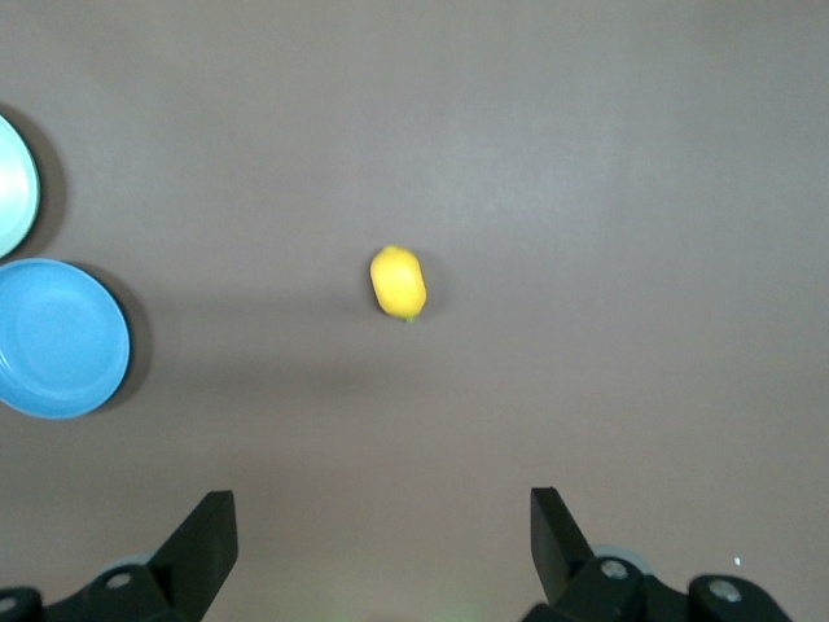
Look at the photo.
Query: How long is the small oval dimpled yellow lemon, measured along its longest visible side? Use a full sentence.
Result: The maximum extent of the small oval dimpled yellow lemon is roughly 8.7 centimetres.
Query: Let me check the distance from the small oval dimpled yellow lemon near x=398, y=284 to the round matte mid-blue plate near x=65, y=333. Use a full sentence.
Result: The vector from the small oval dimpled yellow lemon near x=398, y=284 to the round matte mid-blue plate near x=65, y=333 has a length of 42.8 centimetres.
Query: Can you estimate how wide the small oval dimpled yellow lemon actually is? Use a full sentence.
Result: The small oval dimpled yellow lemon is roughly 5.5 centimetres across.
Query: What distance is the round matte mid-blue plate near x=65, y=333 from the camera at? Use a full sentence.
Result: The depth at the round matte mid-blue plate near x=65, y=333 is 62.0 centimetres.
